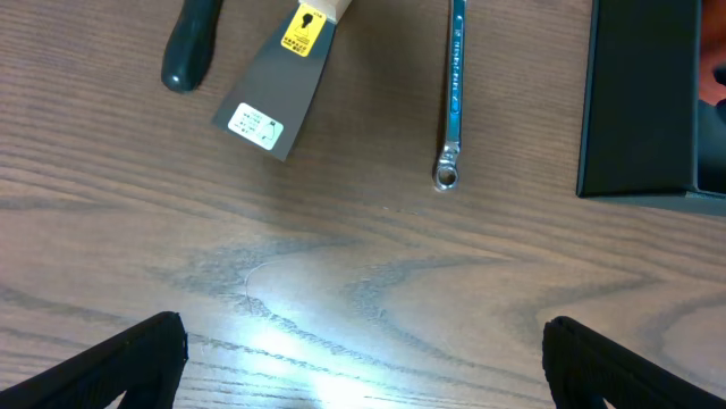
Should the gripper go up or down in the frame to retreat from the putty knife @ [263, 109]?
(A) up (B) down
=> (B)
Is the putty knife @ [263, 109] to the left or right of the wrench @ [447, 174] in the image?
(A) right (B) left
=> (B)
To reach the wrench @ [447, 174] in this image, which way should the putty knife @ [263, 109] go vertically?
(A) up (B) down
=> (B)
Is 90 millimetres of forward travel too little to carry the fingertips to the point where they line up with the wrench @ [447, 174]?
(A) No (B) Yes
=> (B)
